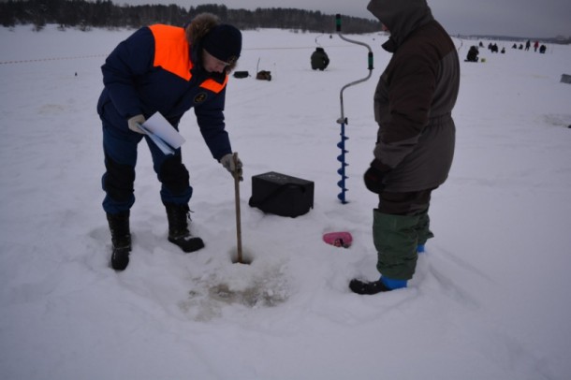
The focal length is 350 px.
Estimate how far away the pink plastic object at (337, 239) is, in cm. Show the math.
Edges: (322, 239), (352, 239)
Real size ≈ 24.7 cm
Size in pixels = 352 - 322 = 30 px
Depth = focal length * real size / size in pixels = 350 * 24.7 / 30 = 288.2 cm
